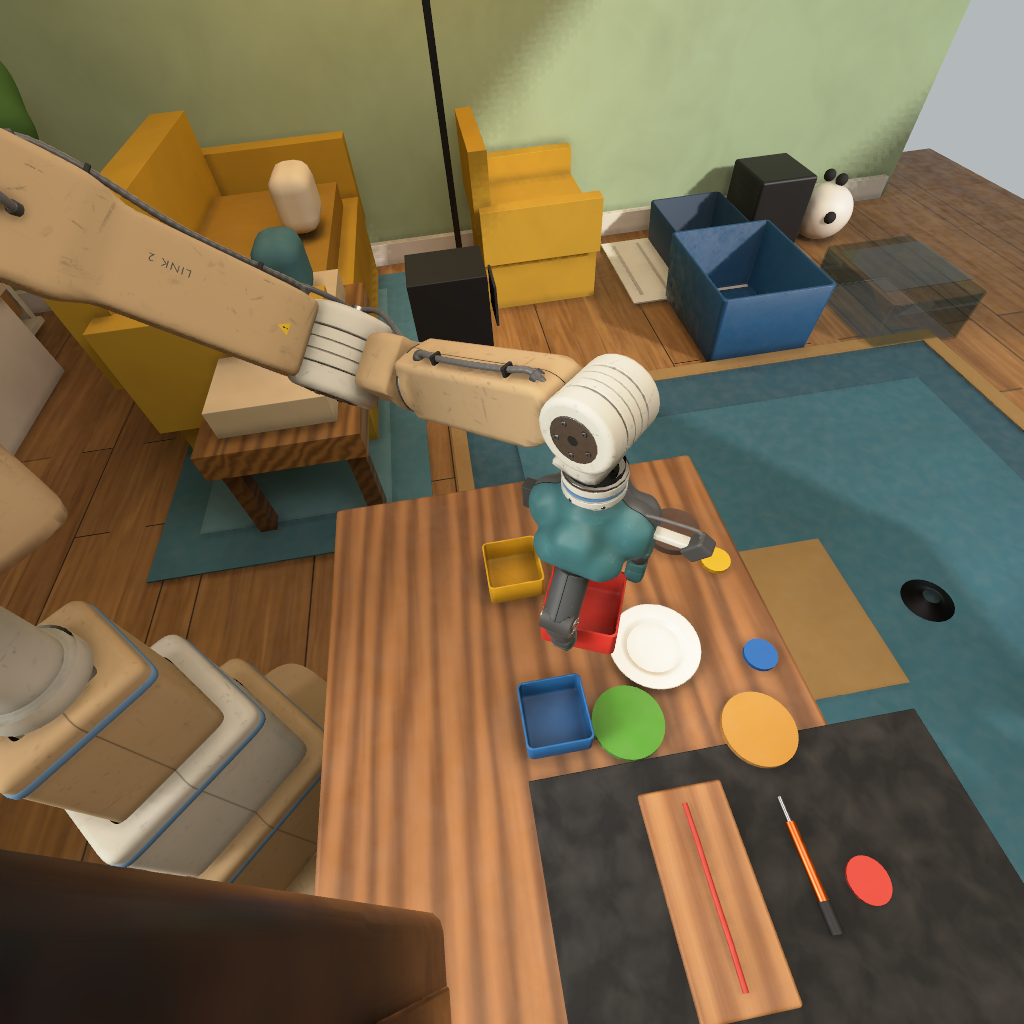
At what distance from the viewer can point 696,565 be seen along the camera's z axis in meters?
0.897

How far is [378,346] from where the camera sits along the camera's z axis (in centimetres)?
53.8

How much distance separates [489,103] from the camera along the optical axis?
2.637 metres

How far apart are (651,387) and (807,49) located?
346.7 cm

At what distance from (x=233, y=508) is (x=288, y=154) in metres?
1.783

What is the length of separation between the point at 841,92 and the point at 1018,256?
1272 millimetres

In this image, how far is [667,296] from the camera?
2.703 m

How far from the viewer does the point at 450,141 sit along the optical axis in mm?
2735

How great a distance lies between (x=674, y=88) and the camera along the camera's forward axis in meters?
2.711

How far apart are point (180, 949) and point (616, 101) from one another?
11.326 feet

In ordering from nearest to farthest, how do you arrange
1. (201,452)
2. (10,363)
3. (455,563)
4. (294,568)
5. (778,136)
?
1. (455,563)
2. (201,452)
3. (294,568)
4. (10,363)
5. (778,136)

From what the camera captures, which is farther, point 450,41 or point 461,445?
point 450,41

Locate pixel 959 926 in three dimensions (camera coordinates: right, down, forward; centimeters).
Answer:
(49.5, 45.8, 58.8)

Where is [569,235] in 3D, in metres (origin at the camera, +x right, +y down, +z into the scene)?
(0.267, -1.286, 2.474)

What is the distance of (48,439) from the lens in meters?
2.337

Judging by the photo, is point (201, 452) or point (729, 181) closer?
point (201, 452)

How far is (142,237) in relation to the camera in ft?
1.458

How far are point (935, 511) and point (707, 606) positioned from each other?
147.2cm

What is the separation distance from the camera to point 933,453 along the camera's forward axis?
1954 mm

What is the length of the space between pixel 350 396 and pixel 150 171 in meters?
2.189

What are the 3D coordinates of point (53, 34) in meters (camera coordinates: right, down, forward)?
(-1.913, -1.992, 2.219)

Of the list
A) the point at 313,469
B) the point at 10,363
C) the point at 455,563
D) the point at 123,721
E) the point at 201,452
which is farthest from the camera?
the point at 10,363
